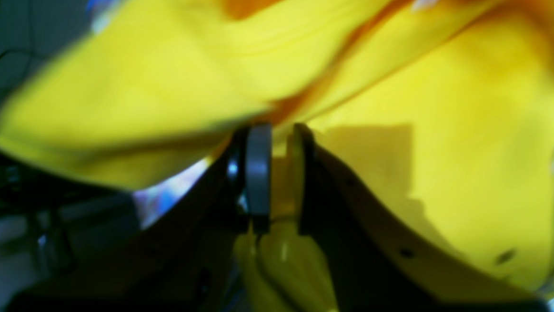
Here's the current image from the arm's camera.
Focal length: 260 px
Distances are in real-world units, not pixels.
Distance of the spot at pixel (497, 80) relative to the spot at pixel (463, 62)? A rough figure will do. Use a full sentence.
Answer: As the crow flies, the spot at pixel (463, 62) to the spot at pixel (497, 80) is 19mm.
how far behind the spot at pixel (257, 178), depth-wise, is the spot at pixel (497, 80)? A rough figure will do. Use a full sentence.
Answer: Relative to the spot at pixel (257, 178), the spot at pixel (497, 80) is further back by 39mm.
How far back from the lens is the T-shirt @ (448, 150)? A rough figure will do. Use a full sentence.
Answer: The estimated depth of the T-shirt @ (448, 150) from the camera is 135mm.
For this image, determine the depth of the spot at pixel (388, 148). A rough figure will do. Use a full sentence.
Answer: The spot at pixel (388, 148) appears at a camera distance of 139mm.
